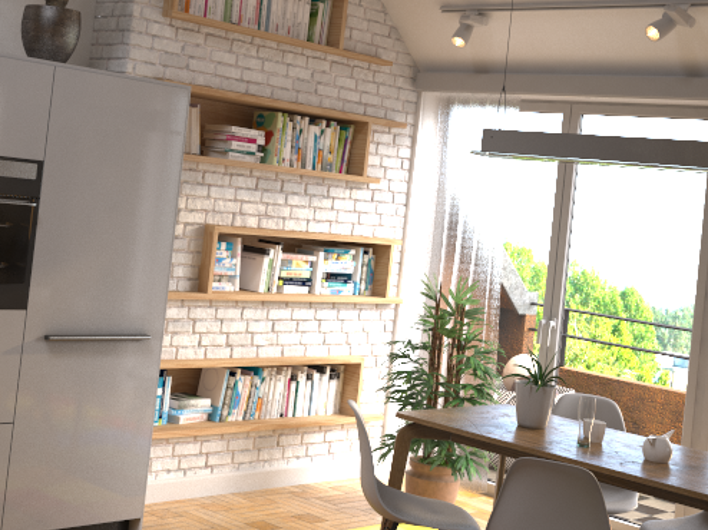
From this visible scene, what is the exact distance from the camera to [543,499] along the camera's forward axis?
4350 mm

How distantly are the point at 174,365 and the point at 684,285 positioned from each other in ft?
8.69

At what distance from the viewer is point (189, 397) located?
663cm

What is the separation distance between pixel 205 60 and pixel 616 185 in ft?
7.73

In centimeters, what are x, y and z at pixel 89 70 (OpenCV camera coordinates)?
(-108, -79, 509)

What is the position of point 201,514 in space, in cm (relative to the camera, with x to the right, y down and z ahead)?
(-74, 119, 620)

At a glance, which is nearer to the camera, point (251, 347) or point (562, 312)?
point (251, 347)

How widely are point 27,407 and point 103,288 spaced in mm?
582

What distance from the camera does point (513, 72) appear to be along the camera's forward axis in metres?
7.16

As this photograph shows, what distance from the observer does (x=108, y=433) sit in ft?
17.7

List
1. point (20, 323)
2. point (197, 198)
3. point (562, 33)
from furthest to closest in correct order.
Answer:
point (562, 33), point (197, 198), point (20, 323)

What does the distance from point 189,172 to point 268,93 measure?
676mm

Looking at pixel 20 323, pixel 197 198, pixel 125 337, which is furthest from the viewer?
pixel 197 198

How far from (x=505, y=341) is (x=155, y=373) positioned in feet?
8.40

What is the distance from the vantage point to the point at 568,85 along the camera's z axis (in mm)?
6850

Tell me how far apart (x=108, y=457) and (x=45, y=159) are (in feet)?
4.35

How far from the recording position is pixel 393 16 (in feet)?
23.9

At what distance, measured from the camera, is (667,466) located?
485 cm

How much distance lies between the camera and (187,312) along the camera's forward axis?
6.36 meters

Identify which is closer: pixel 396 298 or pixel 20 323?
pixel 20 323

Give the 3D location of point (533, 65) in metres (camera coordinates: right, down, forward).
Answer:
(0.98, -1.10, 7.03)

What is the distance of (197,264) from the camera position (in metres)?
6.37

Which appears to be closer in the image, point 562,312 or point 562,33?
point 562,33
